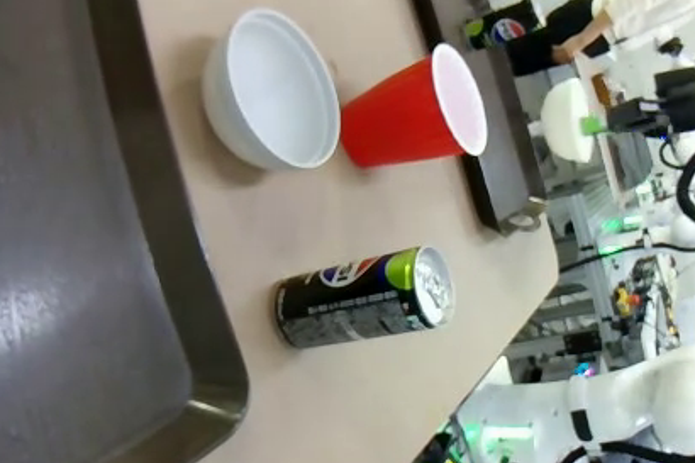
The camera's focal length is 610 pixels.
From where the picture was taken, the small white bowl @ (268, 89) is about 44 cm away.
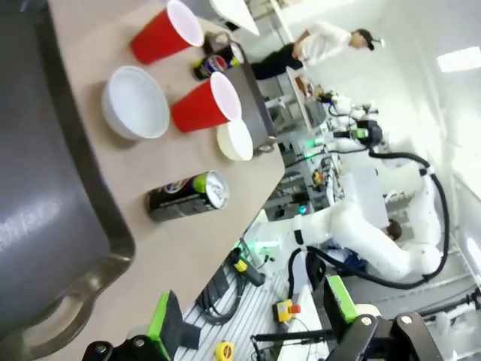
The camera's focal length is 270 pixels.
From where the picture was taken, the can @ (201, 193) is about 35 cm away.
